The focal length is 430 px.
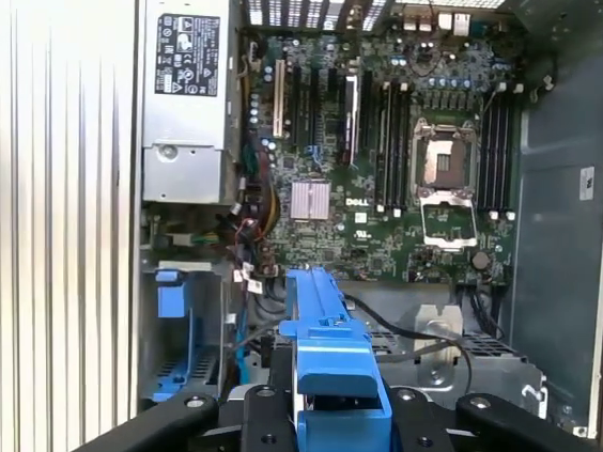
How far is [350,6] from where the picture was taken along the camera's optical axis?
1.438 ft

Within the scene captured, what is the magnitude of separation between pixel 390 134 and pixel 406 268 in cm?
16.2

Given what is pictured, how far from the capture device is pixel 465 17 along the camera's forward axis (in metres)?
0.48

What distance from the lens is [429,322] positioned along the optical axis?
1.418 feet

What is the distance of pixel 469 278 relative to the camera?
1.724ft

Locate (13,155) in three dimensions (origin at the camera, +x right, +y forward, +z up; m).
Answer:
(-0.246, 0.351, 0.060)

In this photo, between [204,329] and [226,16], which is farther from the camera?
[204,329]

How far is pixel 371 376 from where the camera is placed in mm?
103

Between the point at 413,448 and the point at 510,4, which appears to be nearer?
the point at 413,448

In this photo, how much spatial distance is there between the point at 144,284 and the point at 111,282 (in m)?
0.03

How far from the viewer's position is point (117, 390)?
35.2 centimetres

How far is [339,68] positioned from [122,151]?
0.28m

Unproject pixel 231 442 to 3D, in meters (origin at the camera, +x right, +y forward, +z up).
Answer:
(-0.017, 0.102, -0.054)

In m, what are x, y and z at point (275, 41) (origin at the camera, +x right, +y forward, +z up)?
(-0.031, 0.497, 0.216)

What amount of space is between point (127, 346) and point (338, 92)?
0.36 meters

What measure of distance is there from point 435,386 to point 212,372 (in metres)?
0.23

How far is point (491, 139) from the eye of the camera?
515 mm

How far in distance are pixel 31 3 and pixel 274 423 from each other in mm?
408

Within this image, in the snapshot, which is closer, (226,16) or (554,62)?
(226,16)

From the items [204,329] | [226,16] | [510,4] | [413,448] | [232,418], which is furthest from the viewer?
[510,4]

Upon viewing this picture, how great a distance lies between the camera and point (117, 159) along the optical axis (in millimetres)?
347

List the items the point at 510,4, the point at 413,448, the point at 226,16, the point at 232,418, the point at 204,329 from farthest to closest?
the point at 510,4
the point at 204,329
the point at 226,16
the point at 232,418
the point at 413,448

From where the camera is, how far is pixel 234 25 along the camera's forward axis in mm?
387
